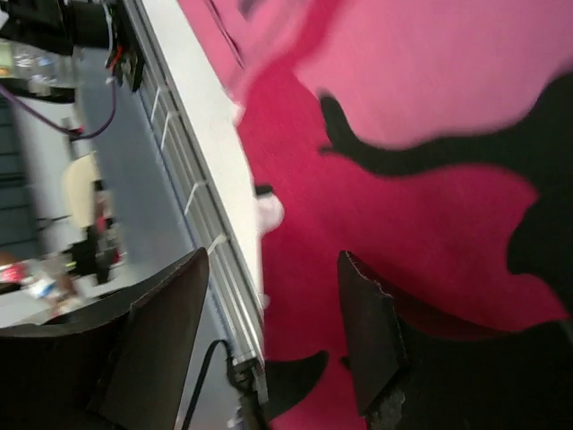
Query: Camera distance of the surface at (218, 246) (mm)? No need to be exact.
Result: Estimated at 390 millimeters.
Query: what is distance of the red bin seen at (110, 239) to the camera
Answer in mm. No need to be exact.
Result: No red bin in view, so I can't say.
Query: Locate the cloth and estimate the distance from the camera (mm).
Result: (430, 134), 119 millimeters
Query: Quick one: depth of the surface at (16, 241) (mm)? No need to be exact.
Result: Roughly 1905 millimeters from the viewpoint.
